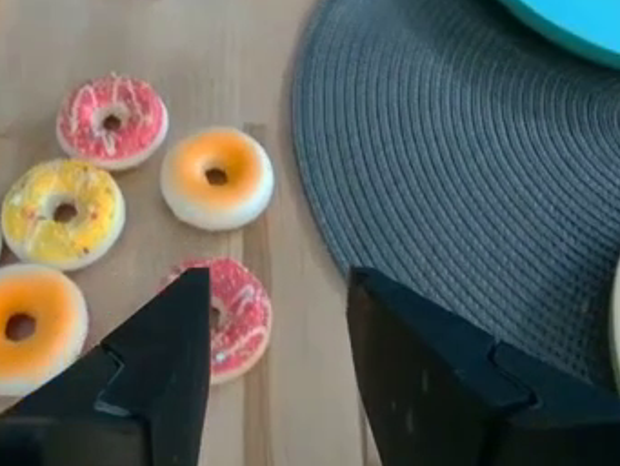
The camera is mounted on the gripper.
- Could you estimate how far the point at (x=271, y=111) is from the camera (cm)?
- Roughly 29 centimetres
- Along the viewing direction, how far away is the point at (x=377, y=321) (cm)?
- Roughly 10 centimetres
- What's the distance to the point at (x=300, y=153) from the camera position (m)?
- Roughly 0.28 metres
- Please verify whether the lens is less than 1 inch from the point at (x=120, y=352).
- Nope
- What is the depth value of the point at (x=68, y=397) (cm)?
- Roughly 6 centimetres
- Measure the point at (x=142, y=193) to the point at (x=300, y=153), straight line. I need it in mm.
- Roughly 75 millimetres
